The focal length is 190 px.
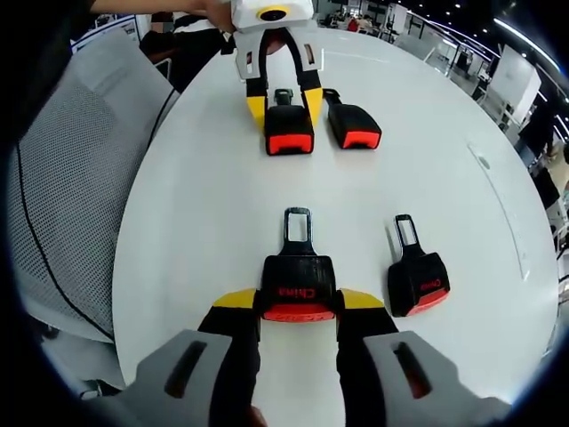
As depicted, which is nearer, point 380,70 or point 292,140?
point 292,140

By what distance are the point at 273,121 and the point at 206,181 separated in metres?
0.10

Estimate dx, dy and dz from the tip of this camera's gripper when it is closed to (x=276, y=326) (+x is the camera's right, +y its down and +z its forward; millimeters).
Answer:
(-14, 23, -1)

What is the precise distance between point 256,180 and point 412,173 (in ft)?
0.63

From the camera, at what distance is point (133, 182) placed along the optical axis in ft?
0.61

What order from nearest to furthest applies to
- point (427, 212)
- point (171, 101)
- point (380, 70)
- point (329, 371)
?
1. point (329, 371)
2. point (427, 212)
3. point (171, 101)
4. point (380, 70)

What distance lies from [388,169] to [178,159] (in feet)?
0.85

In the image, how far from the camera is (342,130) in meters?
0.19

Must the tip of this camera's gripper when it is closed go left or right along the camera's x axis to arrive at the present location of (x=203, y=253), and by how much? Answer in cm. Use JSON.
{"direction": "left", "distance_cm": 7.9}

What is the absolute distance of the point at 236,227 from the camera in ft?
0.53

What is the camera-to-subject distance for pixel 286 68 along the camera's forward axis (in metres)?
0.34

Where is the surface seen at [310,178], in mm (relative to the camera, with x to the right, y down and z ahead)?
(21, -36, 189)

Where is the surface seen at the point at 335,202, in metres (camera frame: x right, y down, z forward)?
(0.044, -0.011, 0.177)

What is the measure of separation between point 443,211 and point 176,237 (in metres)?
0.30

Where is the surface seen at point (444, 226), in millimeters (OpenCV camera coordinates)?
(183, 15, 168)

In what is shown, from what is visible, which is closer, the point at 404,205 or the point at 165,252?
the point at 165,252

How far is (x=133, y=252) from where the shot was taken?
0.472ft

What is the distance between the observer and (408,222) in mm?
163

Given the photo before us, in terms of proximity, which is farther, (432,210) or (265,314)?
(432,210)

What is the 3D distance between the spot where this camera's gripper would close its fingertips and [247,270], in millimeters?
45

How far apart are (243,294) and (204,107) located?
0.31 metres

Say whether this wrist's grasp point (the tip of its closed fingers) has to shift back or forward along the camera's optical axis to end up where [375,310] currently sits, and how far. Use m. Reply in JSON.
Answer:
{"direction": "back", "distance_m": 0.048}

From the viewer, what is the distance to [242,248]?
153mm

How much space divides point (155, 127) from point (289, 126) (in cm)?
24.4

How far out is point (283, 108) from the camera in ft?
0.65

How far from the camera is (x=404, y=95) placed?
31.5 centimetres

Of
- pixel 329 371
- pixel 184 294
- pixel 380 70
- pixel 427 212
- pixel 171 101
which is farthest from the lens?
pixel 380 70
